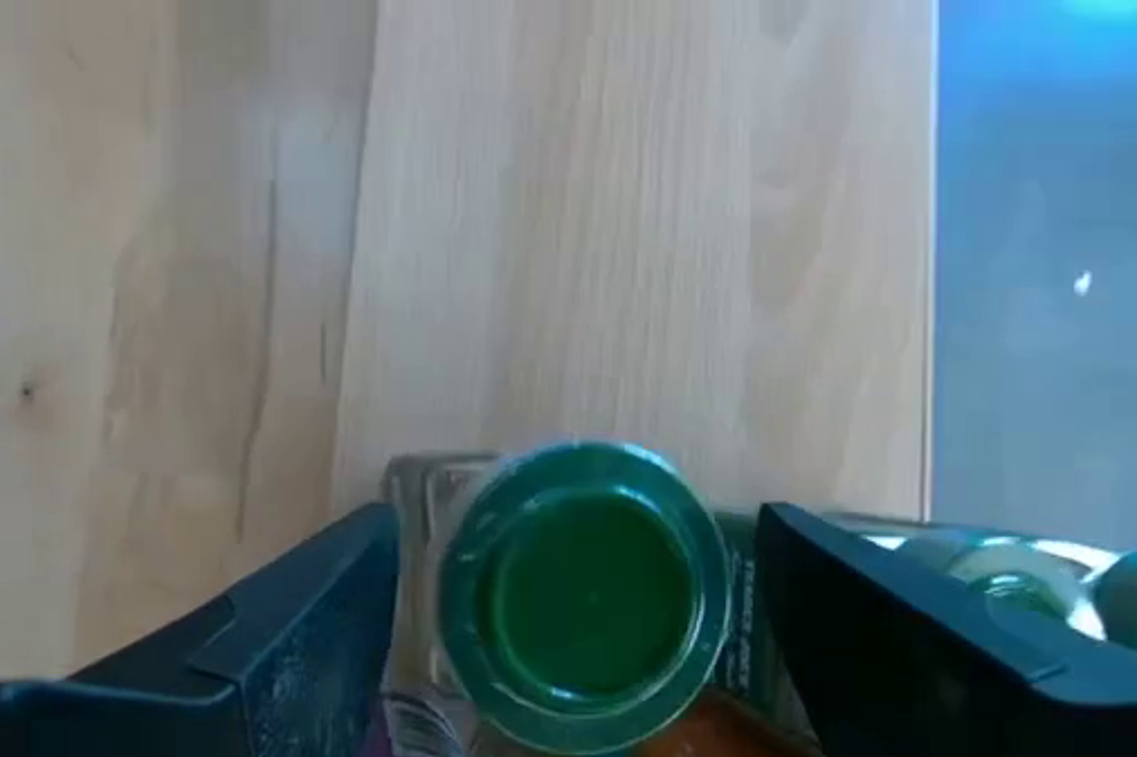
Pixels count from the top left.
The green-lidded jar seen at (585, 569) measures 4 cm across.
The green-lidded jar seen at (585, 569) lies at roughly 10 cm from the camera.
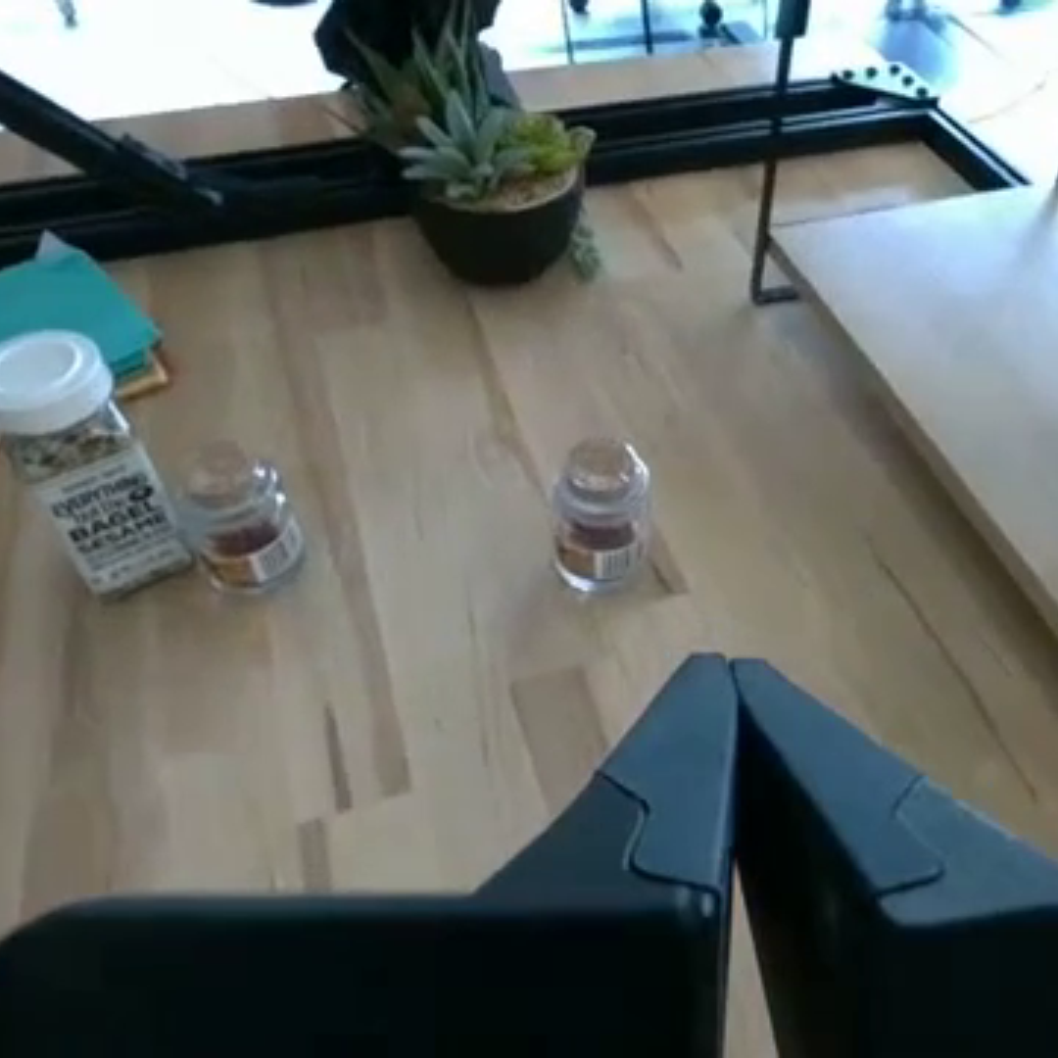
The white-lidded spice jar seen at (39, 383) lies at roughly 33 cm from the camera.
